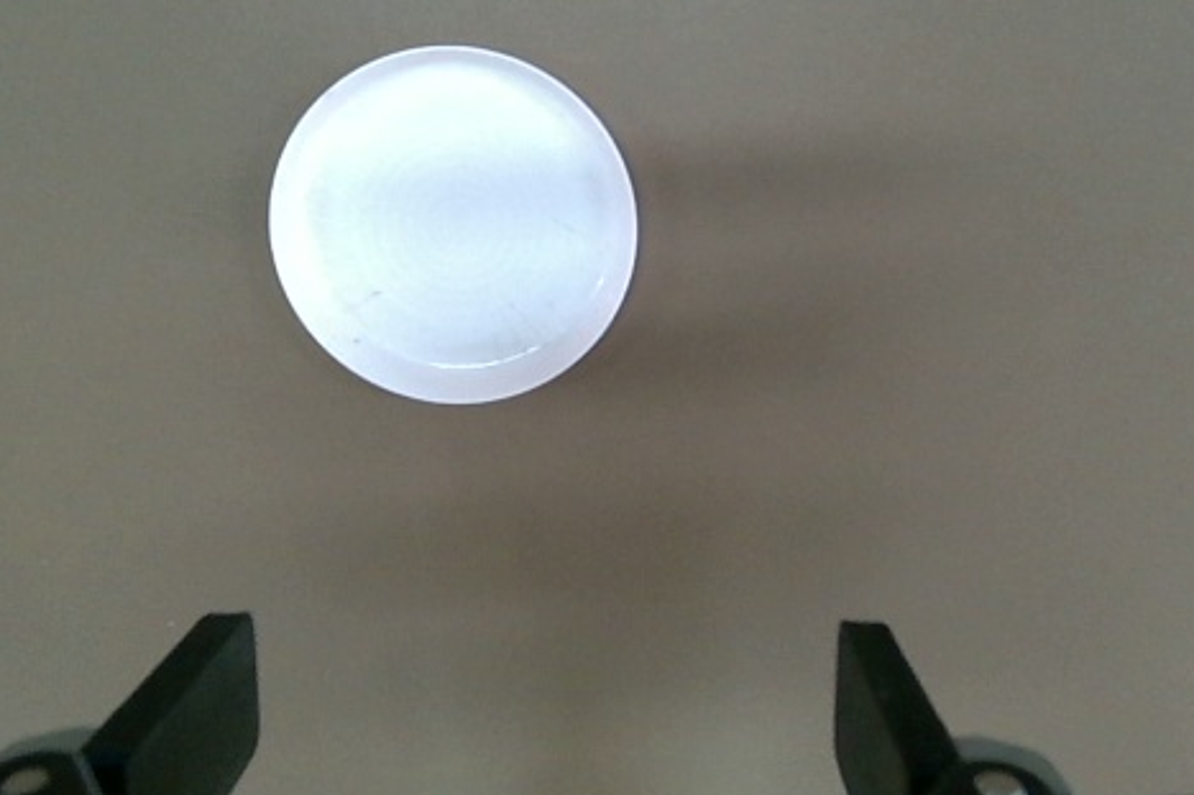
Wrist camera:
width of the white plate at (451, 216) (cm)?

About 18 cm

